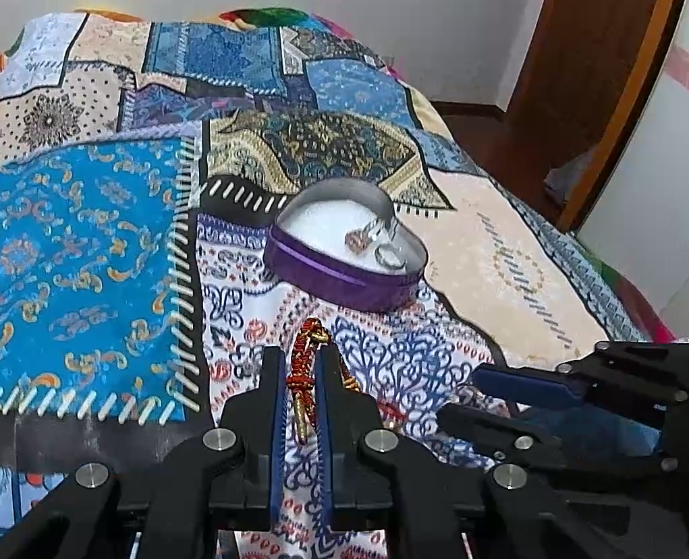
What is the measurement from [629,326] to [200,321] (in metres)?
0.402

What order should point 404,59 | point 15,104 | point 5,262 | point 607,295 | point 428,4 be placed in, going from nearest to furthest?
point 5,262
point 607,295
point 15,104
point 428,4
point 404,59

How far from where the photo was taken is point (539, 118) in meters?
1.919

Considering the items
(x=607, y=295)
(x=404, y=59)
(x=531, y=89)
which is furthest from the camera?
(x=531, y=89)

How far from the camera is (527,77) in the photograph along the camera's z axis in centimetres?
190.7

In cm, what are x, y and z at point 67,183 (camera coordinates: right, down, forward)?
(-21.6, -7.3, 26.6)

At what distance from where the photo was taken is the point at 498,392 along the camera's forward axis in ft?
0.635

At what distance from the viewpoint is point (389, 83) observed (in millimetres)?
744

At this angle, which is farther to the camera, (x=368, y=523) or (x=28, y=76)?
(x=28, y=76)

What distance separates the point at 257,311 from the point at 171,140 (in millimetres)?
182

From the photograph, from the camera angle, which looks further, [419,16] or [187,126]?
[419,16]

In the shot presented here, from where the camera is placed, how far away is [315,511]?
0.565 ft

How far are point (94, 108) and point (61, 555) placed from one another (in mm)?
607

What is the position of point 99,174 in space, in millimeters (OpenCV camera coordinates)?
(-197, -84, 286)

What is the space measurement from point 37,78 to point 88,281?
0.483 meters

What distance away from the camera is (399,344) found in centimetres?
23.8

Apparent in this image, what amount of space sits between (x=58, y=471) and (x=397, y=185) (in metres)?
0.353

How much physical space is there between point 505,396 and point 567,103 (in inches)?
81.90

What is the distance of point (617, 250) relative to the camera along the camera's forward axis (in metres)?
1.169

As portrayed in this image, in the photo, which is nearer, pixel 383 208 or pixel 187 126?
pixel 383 208

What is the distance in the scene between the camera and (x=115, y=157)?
302 mm

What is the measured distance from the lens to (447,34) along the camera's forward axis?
1711 mm

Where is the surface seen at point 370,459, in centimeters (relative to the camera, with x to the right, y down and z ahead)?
(0.6, 3.5, 7.6)
